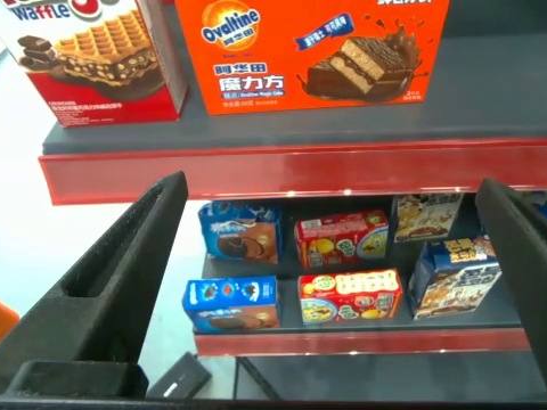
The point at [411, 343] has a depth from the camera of 51 cm.
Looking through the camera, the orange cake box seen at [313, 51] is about 24 cm away.
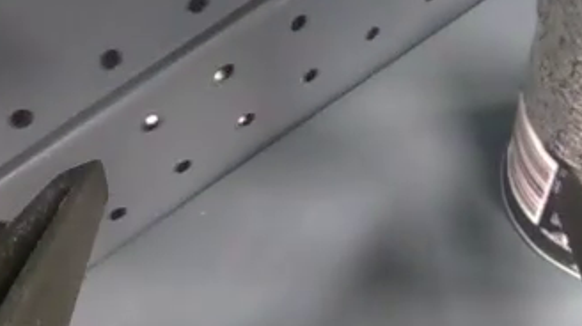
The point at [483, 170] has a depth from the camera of 19 cm.
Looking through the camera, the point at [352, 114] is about 20 cm away.
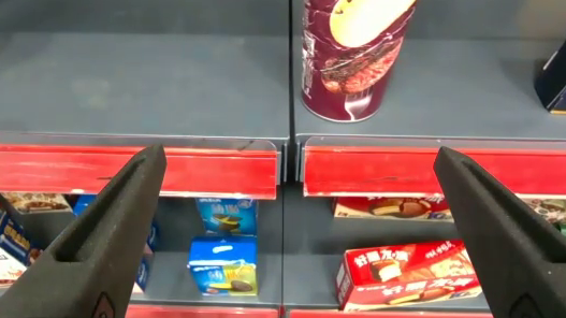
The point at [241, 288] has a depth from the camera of 53 cm.
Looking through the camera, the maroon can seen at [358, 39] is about 22 cm away.
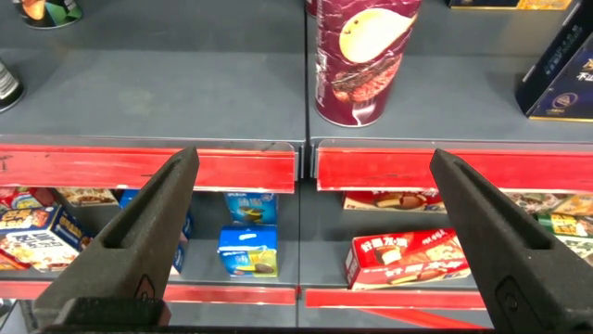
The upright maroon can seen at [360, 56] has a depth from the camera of 22 cm.
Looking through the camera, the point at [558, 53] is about 24 cm away.
